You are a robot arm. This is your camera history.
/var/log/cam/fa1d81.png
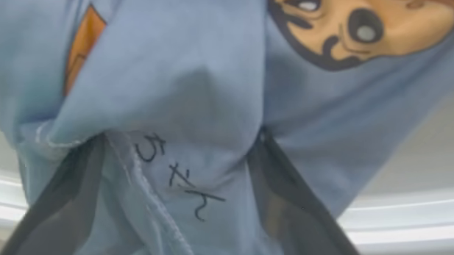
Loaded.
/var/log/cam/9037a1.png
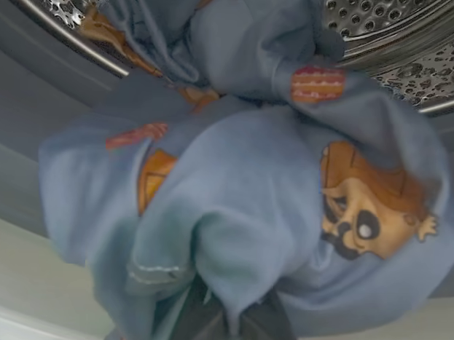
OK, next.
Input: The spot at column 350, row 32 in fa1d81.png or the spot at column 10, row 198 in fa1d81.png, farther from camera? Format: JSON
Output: {"estimate": "spot at column 10, row 198 in fa1d81.png"}
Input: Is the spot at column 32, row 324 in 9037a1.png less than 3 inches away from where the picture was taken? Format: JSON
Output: {"estimate": false}
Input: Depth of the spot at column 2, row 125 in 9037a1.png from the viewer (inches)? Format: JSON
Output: {"estimate_in": 3.8}
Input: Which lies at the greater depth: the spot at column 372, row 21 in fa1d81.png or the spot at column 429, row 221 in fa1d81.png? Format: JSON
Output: {"estimate": "spot at column 429, row 221 in fa1d81.png"}
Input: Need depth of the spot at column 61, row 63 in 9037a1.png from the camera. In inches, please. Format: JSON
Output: {"estimate_in": 5.7}
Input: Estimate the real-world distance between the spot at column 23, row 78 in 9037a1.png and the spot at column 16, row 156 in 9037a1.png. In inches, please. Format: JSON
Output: {"estimate_in": 1.5}
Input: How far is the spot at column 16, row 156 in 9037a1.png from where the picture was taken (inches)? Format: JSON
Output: {"estimate_in": 3.7}
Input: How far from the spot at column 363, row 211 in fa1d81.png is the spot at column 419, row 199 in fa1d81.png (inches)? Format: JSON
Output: {"estimate_in": 0.8}
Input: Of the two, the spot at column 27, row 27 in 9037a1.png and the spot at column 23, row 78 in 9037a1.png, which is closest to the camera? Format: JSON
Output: {"estimate": "spot at column 23, row 78 in 9037a1.png"}
